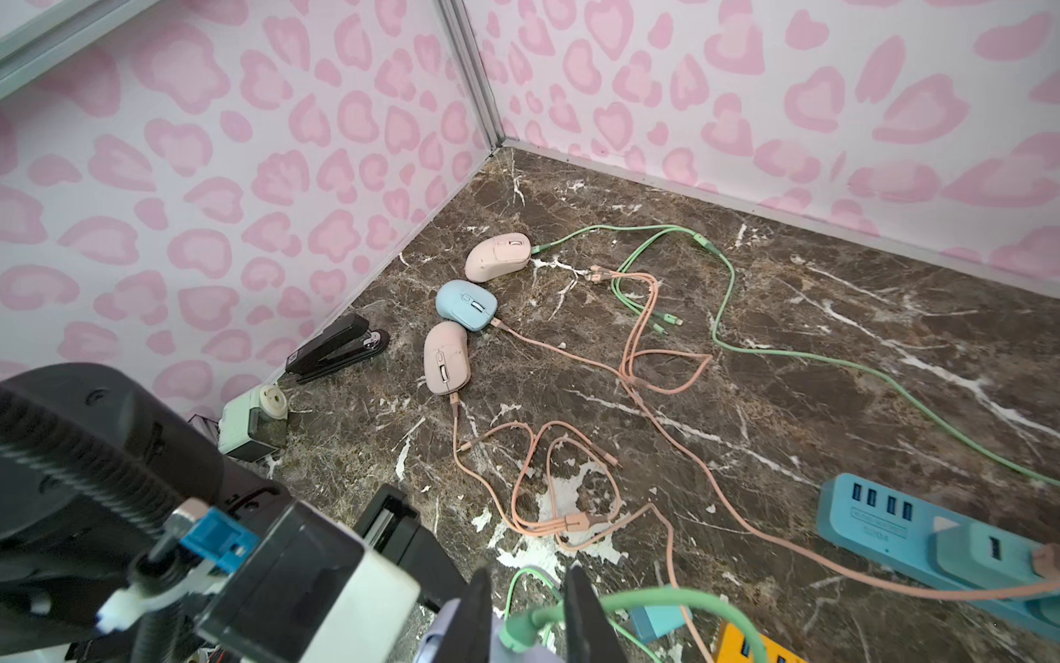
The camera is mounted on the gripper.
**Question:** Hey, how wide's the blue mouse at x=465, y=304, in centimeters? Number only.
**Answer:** 5.8

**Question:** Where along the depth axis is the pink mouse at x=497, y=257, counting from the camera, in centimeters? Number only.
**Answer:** 55.3

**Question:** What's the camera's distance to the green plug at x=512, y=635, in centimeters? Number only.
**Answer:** 7.7

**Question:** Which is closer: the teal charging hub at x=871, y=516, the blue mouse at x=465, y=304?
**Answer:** teal charging hub

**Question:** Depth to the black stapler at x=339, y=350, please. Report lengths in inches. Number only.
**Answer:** 23.0

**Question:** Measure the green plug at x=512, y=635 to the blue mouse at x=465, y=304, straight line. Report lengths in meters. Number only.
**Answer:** 0.465

